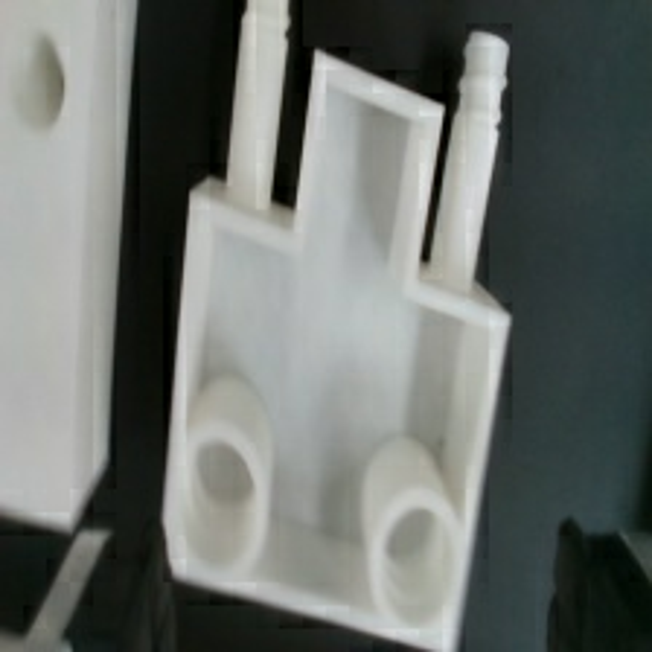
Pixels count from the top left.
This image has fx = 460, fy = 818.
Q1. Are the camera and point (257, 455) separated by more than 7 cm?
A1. Yep

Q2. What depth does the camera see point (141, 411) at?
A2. The depth is 17.3 cm.

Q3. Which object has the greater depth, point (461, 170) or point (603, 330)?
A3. Point (603, 330) is farther.

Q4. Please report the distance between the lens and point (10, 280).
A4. 13.7 cm, roughly.

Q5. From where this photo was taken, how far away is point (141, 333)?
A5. Its depth is about 16.9 cm.

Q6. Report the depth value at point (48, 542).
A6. Depth: 17.7 cm.

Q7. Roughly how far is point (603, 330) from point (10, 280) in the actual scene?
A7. About 20.6 cm apart.

